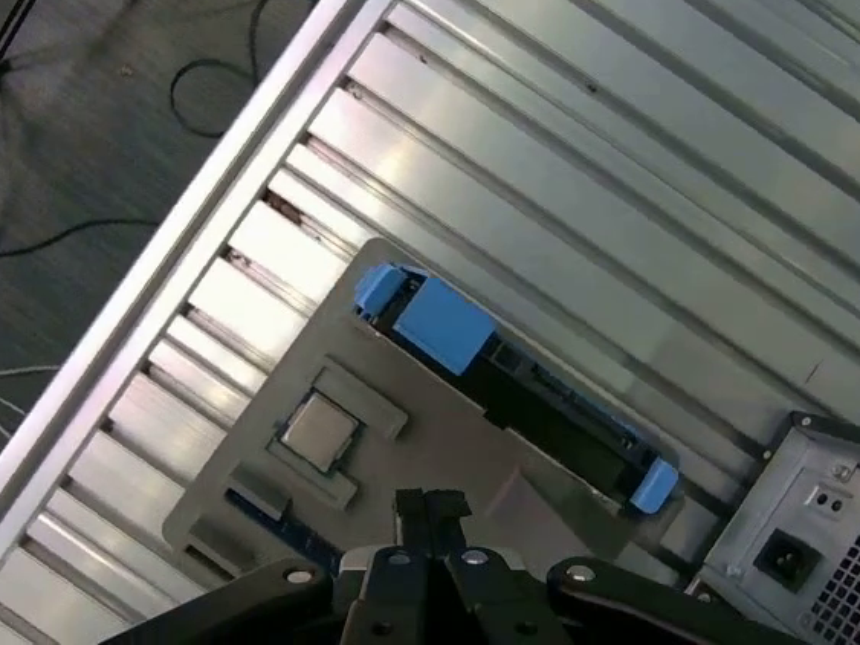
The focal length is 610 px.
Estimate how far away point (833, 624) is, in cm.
26.9
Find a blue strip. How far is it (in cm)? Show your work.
Position in the image: (660, 477)
Edges: (641, 509), (669, 465)
Size in the image = √((669 − 641)² + (509 − 465)²) = 52 px
Real size ≈ 1.6 cm
Depth = focal length × real size ÷ size in the image = 610 × 1.6 ÷ 52 = 18.8 cm
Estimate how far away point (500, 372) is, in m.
0.192
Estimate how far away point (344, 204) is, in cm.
35.1
